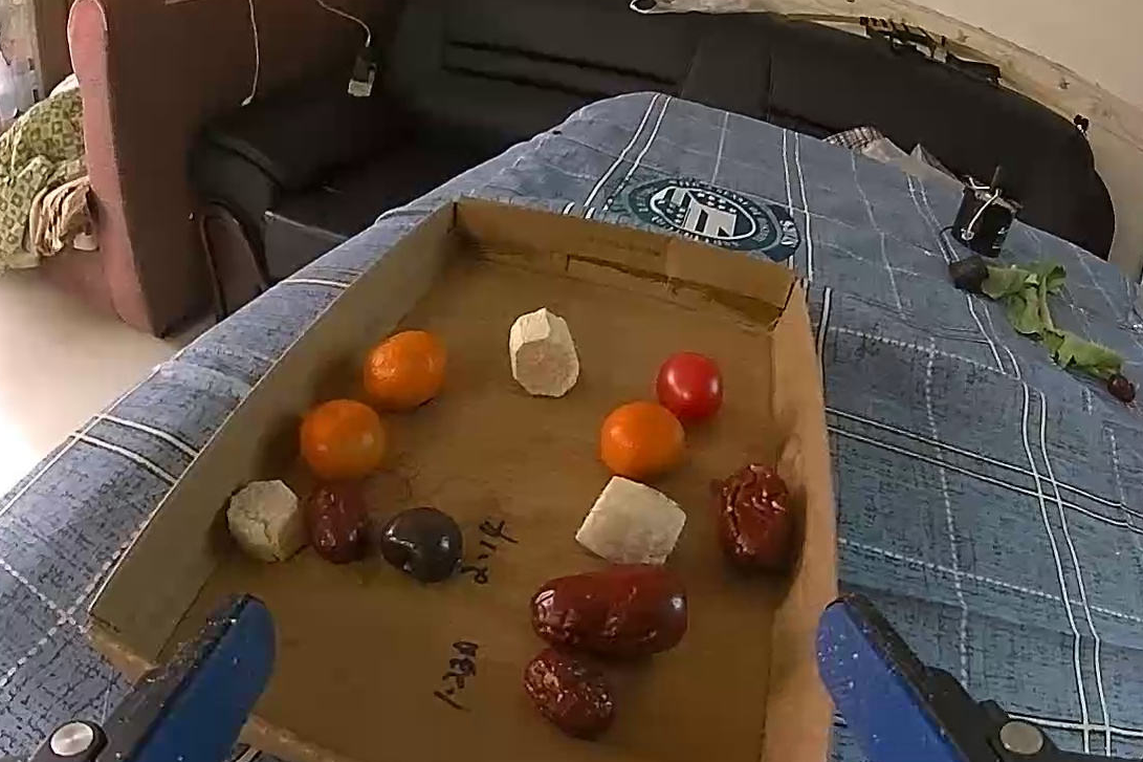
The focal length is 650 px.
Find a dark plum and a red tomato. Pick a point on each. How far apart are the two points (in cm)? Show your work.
Dark plum: pixel (422, 543), depth ≈ 20.1 cm
Red tomato: pixel (689, 386), depth ≈ 26.9 cm
Difference in the image plane ≈ 11.3 cm
Depth difference = 26.9 - 20.1 = 6.8 cm
Total distance = √(difference in the image plane² + depth difference²) = √(11.3² + 6.8²) = 13.2 cm
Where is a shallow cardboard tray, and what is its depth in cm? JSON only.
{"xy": [808, 459], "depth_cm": 23.8}
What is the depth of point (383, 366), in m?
0.251
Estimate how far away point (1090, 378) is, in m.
0.370
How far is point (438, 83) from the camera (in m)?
1.443
